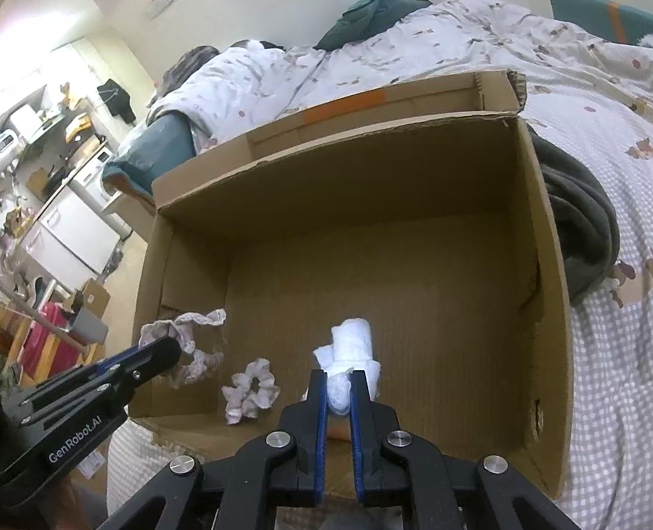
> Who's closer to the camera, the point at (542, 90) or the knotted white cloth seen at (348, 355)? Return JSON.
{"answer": "knotted white cloth seen at (348, 355)"}
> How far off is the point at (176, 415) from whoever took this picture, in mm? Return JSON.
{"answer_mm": 225}
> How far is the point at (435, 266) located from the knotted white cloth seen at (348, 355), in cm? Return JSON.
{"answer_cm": 11.1}
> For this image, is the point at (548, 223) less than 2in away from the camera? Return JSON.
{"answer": false}
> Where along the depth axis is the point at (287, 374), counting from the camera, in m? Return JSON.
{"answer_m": 0.246}
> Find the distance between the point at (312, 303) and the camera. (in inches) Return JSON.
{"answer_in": 10.3}
